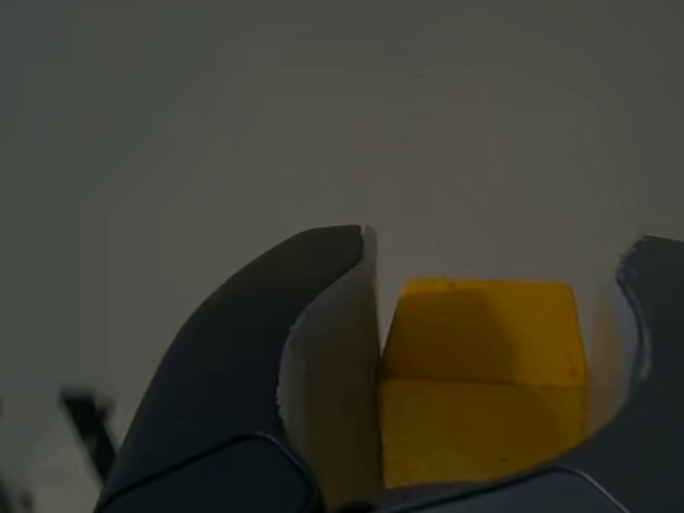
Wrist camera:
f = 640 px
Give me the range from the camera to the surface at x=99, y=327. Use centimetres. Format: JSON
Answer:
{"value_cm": 27.7}
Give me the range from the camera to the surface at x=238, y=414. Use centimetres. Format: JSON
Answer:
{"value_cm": 7.9}
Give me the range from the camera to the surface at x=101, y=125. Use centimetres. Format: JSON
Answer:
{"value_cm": 23.3}
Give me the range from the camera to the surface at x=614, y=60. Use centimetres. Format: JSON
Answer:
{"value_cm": 18.3}
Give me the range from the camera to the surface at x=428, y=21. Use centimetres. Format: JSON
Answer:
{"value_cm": 19.1}
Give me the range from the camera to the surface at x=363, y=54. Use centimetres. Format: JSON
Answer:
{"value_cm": 20.0}
